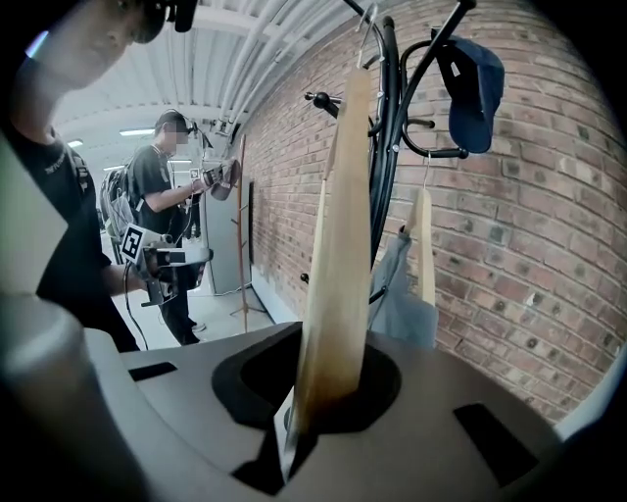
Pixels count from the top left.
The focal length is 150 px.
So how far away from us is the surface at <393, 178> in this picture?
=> The surface at <393, 178> sits about 20.4 centimetres away.
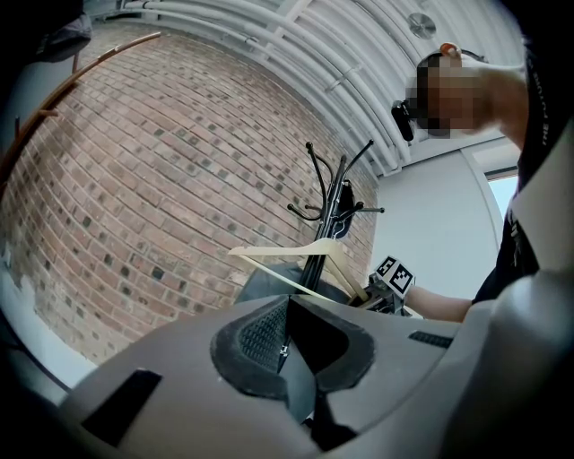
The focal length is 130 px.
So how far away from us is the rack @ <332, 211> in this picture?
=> The rack @ <332, 211> sits about 42.7 centimetres away.
